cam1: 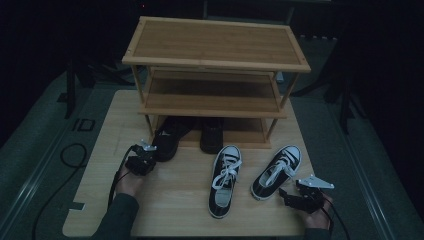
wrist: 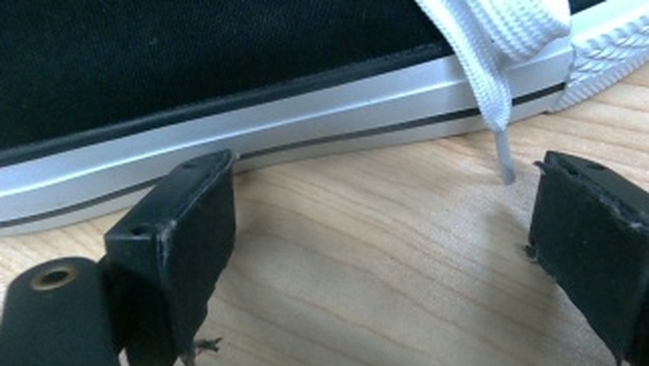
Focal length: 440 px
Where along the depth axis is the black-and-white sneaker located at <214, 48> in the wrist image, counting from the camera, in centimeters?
8.9
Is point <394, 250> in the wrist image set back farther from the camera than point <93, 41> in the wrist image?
yes
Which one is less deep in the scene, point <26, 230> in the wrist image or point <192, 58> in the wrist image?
point <192, 58> in the wrist image
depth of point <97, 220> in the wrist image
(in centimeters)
12.0
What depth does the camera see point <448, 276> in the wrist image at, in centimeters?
10.4
